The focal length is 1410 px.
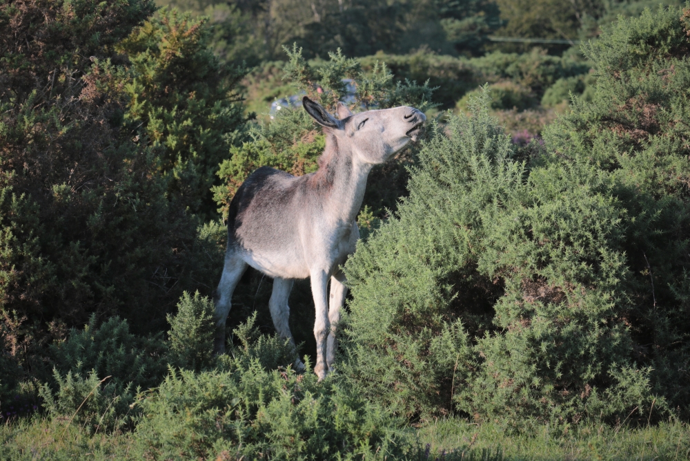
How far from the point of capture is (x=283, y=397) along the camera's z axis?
8.68 m

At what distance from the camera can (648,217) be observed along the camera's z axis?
44.4 ft

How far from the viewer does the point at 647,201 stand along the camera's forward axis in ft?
45.1

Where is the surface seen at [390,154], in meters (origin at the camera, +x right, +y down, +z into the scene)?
(0.46, -0.77, 14.27)

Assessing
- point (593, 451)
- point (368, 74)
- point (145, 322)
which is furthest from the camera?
point (368, 74)

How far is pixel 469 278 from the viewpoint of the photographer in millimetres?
13156

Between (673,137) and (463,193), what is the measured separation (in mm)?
6502

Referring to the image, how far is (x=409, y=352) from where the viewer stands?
12711 millimetres

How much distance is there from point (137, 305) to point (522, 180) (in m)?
4.61

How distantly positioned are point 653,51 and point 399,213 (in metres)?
7.58

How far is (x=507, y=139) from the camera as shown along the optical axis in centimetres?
1474

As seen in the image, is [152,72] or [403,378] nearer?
[403,378]

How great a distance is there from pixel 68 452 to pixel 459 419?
3.71 metres

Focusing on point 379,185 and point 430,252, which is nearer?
point 430,252

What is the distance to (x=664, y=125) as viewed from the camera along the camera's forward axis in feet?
64.8

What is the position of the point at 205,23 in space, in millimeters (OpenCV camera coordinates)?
(-2626, -3877, 26469)

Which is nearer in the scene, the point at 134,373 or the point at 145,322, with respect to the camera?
the point at 134,373

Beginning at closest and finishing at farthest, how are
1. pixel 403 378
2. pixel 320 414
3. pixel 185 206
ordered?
1. pixel 320 414
2. pixel 403 378
3. pixel 185 206

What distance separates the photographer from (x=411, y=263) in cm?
1321

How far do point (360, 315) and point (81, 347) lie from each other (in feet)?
8.98

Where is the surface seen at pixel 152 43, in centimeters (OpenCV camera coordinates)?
(-344, -332, 2512)

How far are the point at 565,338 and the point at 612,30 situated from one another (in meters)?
11.9

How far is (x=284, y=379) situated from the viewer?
9.53 metres
